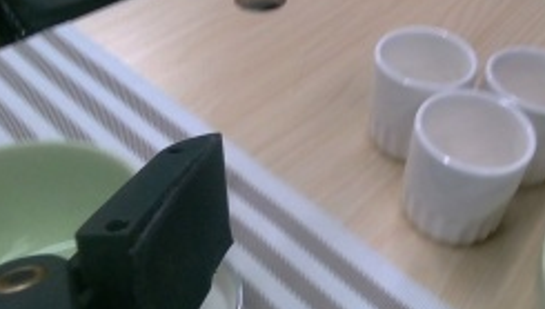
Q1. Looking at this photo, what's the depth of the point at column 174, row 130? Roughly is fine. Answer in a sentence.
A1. The scene depth at the point at column 174, row 130 is 35 cm.

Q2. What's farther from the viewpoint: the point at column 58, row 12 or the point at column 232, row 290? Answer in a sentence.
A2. Of the point at column 58, row 12 and the point at column 232, row 290, the one farther from the camera is the point at column 58, row 12.

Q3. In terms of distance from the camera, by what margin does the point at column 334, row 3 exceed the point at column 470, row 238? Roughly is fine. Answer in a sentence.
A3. Relative to the camera, the point at column 334, row 3 is deeper than the point at column 470, row 238 by 19 cm.

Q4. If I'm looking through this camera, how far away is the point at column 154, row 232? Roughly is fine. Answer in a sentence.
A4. Along the camera's viewing axis, the point at column 154, row 232 is 7 cm out.

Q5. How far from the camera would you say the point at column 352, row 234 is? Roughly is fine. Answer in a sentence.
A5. In camera coordinates, the point at column 352, row 234 has a depth of 28 cm.

